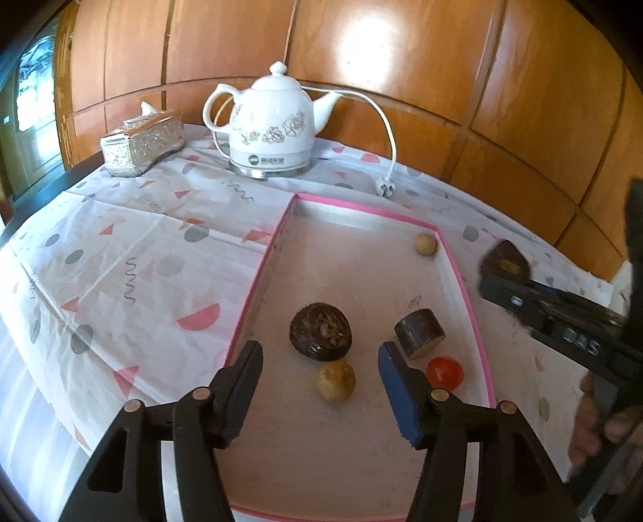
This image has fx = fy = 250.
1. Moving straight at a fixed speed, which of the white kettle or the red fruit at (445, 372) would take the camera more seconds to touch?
the white kettle
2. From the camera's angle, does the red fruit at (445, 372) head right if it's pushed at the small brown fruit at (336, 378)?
no
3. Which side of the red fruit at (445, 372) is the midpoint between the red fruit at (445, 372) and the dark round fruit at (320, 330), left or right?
left
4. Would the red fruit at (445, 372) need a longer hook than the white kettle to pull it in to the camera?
no
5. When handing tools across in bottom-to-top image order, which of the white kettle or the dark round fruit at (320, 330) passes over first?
the dark round fruit
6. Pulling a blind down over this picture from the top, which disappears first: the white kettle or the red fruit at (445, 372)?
the white kettle
